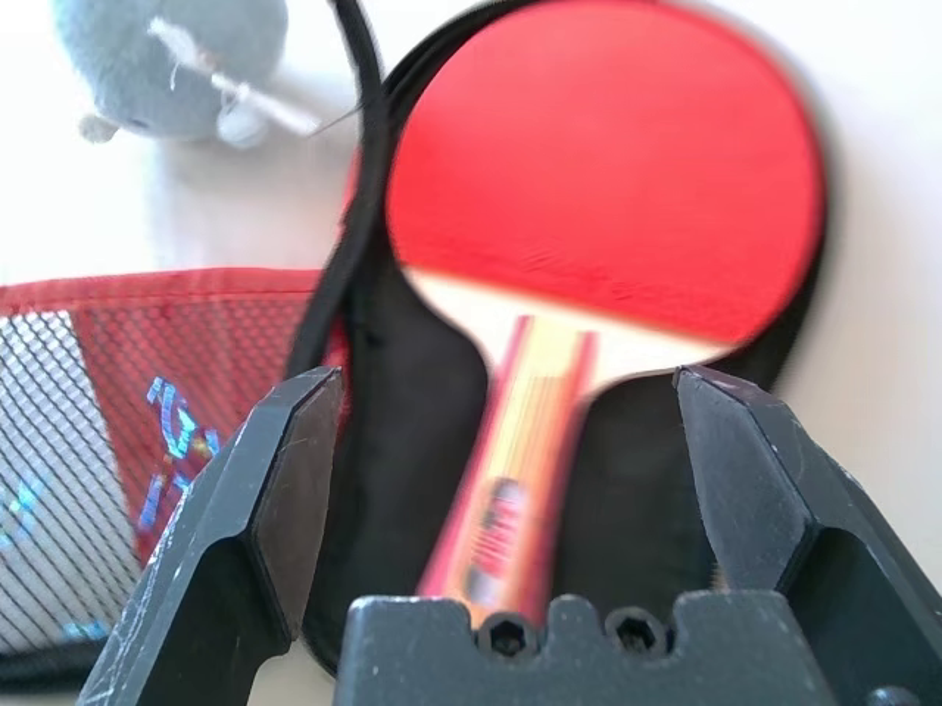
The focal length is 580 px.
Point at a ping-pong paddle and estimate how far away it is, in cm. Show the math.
Pixel: (604, 205)
Opposite edges: (393, 166), (655, 373)
Size in the image = sqrt((655 - 393)^2 + (373 - 166)^2) = 334 px
Actual size ≈ 11.5 cm
Distance = focal length * actual size / size in the image = 580 * 11.5 / 334 = 20.0 cm
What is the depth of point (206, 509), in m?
0.080
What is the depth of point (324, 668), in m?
0.161
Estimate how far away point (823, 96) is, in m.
0.220
